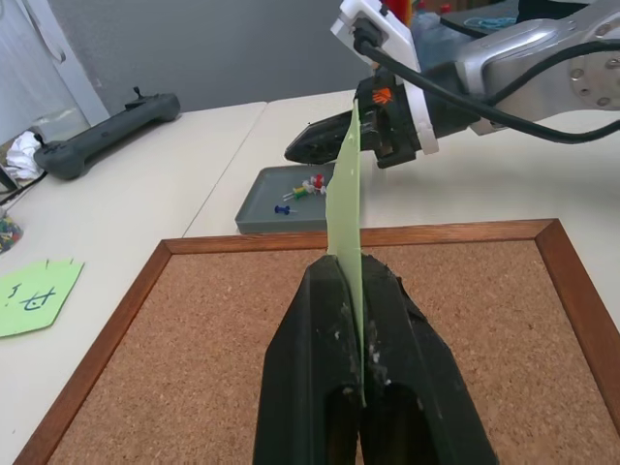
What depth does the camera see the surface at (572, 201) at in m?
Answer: It's 0.275 m away.
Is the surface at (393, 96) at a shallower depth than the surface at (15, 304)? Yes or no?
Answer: Yes.
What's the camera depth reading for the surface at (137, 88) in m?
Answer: About 0.643 m from the camera.
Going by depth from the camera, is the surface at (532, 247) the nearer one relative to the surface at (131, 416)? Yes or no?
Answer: No.
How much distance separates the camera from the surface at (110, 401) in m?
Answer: Its depth is about 0.209 m.
